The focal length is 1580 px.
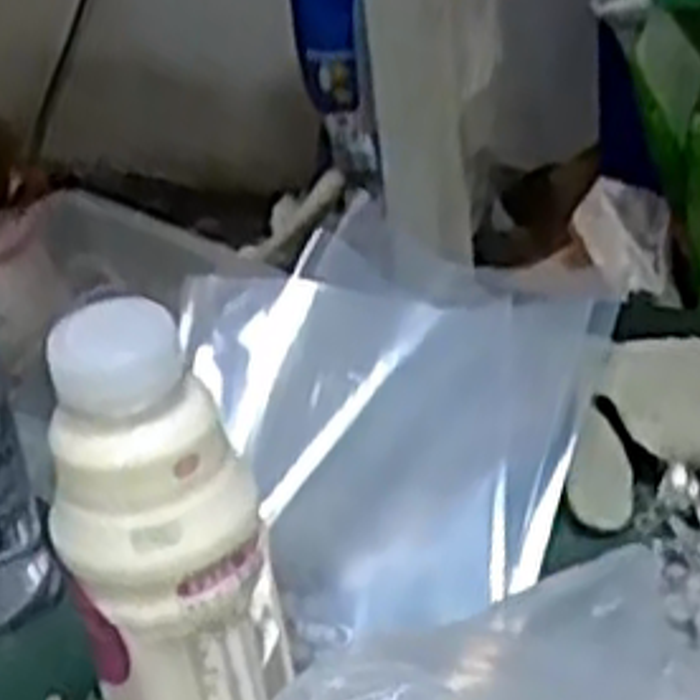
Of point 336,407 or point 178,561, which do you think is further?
point 336,407

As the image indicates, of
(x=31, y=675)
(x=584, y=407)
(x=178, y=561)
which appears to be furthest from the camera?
(x=584, y=407)

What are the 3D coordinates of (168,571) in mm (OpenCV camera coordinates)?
(-56, 69, 489)

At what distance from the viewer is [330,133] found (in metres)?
2.018

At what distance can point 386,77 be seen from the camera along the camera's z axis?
0.747m

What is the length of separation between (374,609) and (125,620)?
0.501 ft

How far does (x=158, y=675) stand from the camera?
0.519m

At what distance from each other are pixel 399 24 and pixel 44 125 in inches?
84.25

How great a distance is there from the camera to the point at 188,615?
0.498 m

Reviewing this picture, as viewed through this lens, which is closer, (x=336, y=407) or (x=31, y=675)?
(x=31, y=675)

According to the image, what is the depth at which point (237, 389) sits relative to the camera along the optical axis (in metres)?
0.691

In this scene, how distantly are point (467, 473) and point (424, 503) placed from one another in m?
0.022

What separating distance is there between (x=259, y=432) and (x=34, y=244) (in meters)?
0.205

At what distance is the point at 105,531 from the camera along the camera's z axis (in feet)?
1.598

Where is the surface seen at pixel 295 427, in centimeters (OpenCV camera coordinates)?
(-2.4, 3.5, 70.2)

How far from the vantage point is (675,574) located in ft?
2.117

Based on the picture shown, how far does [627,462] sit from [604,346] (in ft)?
0.228

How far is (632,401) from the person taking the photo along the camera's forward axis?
70.0 cm

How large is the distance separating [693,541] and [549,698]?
0.509 feet

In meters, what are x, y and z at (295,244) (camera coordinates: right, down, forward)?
(-0.028, -0.053, 0.807)

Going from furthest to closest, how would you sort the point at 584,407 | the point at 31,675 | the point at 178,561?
the point at 584,407 > the point at 31,675 > the point at 178,561

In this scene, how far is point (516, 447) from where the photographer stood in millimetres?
666

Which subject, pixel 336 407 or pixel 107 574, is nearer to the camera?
pixel 107 574
